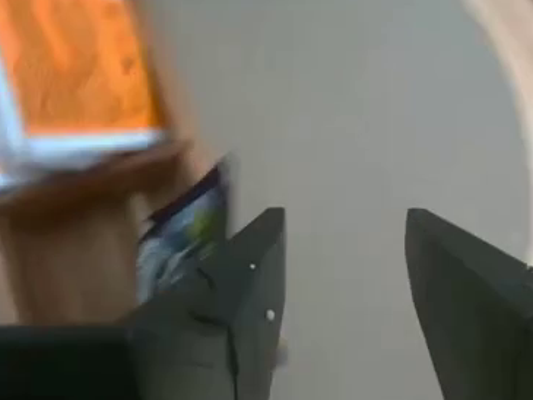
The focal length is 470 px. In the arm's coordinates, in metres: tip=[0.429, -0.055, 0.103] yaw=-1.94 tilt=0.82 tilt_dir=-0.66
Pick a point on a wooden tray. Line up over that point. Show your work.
Wooden tray: pixel (53, 232)
Going straight down, the gripper lands at: (252, 290)
Gap right in the image ~ -0.083 m
Gap up in the image ~ 0.016 m
Image right, in the arm's axes = (cos(yaw), sin(yaw)) = (cos(-1.94), sin(-1.94)) = (-0.361, -0.933)
Image up, in the arm's axes = (-sin(yaw), cos(yaw)) = (0.933, -0.361)
Move = gap right * image right + gap up * image up = -0.083 * (-0.361, -0.933) + 0.016 * (0.933, -0.361) = (0.045, 0.072) m
New position = tip + move = (0.429, -0.055) + (0.045, 0.072) = (0.474, 0.017) m
Length of the move = sqrt(0.045**2 + 0.072**2) = 0.085 m
Already lined up (within 0.02 m)? 0.085 >= 0.02, so no
